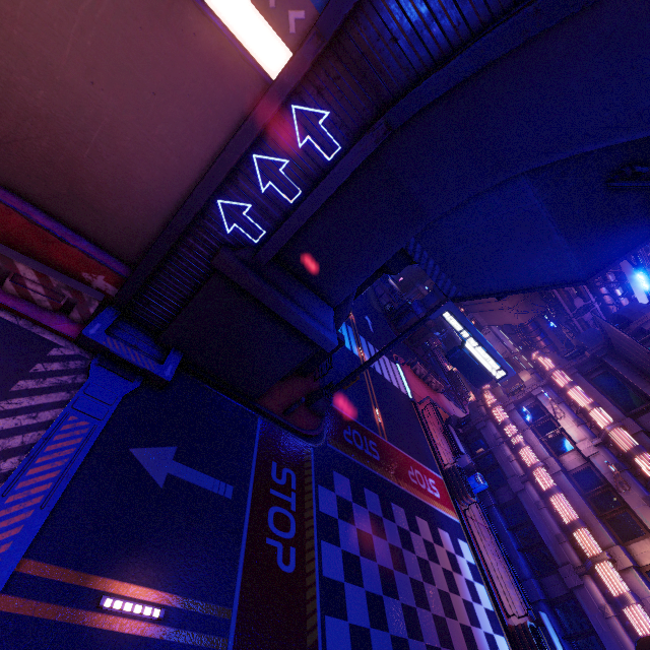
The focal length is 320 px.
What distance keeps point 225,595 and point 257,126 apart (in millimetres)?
10494

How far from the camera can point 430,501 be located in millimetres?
17094

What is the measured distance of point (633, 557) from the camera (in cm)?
1594

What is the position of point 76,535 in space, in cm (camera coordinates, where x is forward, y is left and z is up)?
(602, 460, -390)

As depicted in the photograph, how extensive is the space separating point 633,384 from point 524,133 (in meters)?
21.1

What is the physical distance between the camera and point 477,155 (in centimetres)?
745

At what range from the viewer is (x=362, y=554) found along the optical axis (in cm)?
1102

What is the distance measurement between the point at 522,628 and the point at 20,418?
1992 cm

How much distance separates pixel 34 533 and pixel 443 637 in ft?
42.6

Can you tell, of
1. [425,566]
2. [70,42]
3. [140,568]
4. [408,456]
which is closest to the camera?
[140,568]

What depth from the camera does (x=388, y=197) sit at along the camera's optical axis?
28.4 feet

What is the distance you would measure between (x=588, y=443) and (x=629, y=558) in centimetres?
569

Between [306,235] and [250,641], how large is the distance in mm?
9564

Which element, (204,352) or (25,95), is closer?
(25,95)

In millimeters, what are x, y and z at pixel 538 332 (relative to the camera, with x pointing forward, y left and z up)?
(39125, -25737, -917)

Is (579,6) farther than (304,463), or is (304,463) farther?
(304,463)

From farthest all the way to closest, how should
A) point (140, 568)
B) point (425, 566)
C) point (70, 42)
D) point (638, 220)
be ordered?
point (425, 566), point (638, 220), point (70, 42), point (140, 568)

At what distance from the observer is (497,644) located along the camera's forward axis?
43.6ft

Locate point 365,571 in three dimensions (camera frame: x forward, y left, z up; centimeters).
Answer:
(1062, -131, -805)

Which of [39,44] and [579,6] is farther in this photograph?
[39,44]

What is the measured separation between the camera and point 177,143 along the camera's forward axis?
8.05 meters

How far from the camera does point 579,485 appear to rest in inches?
752

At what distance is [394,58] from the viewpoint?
6469mm
